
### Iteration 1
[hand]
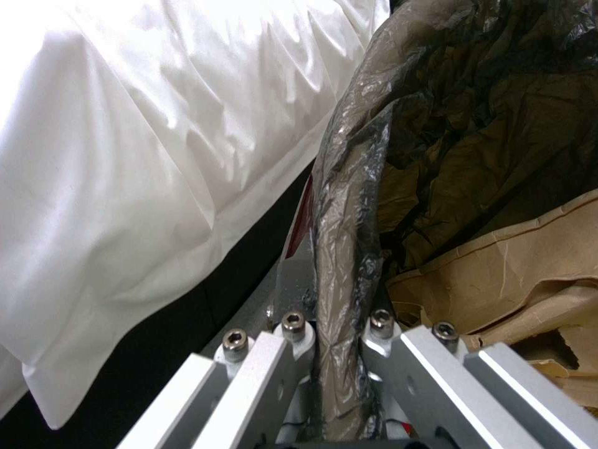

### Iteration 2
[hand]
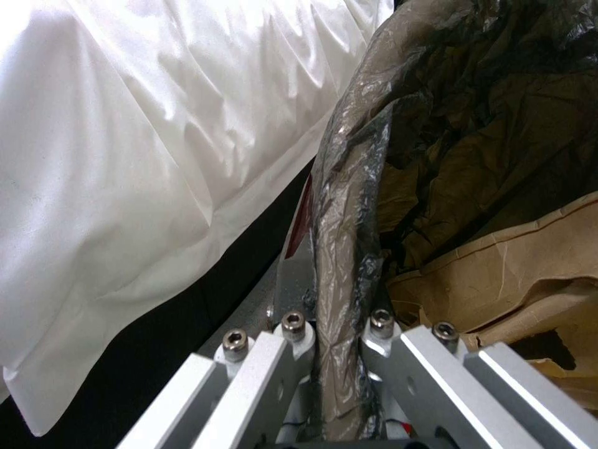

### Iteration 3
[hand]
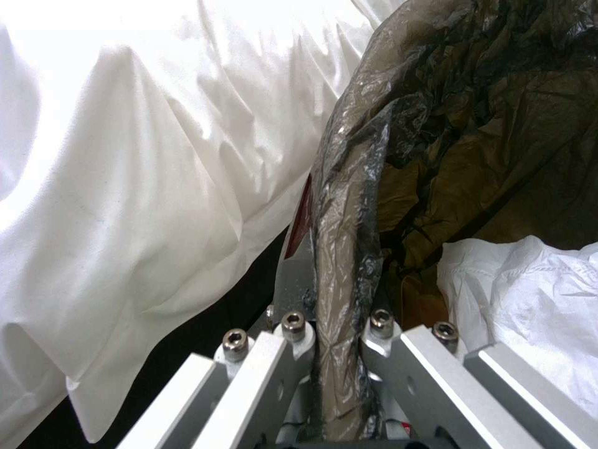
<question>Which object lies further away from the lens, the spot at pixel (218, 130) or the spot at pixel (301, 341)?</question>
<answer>spot at pixel (218, 130)</answer>
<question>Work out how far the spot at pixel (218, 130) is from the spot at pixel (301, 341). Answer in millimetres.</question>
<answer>238</answer>
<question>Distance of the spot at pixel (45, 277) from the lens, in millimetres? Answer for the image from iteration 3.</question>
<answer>150</answer>
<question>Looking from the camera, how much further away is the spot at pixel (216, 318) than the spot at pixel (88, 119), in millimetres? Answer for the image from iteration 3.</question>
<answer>243</answer>
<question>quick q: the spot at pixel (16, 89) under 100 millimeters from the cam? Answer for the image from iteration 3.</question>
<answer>no</answer>
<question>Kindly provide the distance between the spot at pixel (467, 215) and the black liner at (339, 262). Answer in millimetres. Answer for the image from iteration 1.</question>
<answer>160</answer>
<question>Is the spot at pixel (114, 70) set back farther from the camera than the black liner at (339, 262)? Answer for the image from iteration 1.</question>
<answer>yes</answer>
